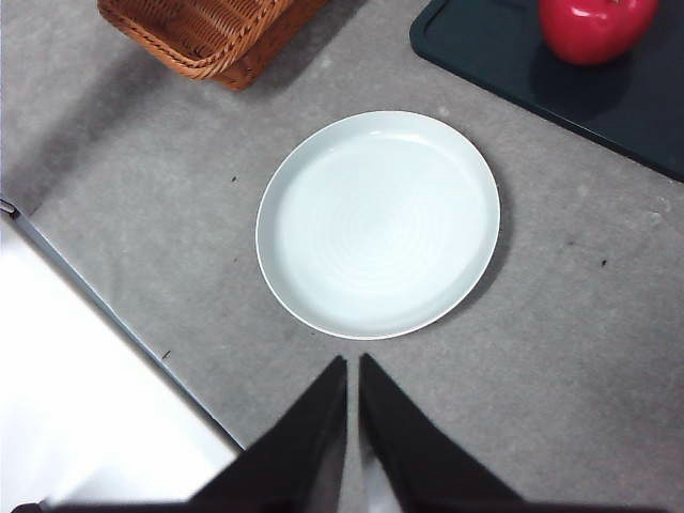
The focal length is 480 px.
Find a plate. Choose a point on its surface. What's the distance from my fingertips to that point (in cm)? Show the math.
Where the fingertips would meet: pixel (354, 370), depth ≈ 12.3 cm
Plate: pixel (378, 216), depth ≈ 37.5 cm
Forward = object depth − fingertip depth = 37.5 − 12.3 = 25.2 cm
Right of the fingertips ≈ 2.1 cm
Down from the fingertips ≈ -6.0 cm
Straight-line distance = √(forward² + right² + down²) = √(25.2² + 2.1² + (-6.0)²) = 26.0 cm
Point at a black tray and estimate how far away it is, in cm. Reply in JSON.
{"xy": [623, 104], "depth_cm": 35.4}
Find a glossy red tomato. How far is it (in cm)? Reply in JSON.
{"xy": [585, 31], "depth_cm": 33.0}
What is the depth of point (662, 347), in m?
0.30
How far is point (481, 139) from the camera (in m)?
0.38
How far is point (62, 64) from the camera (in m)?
0.54
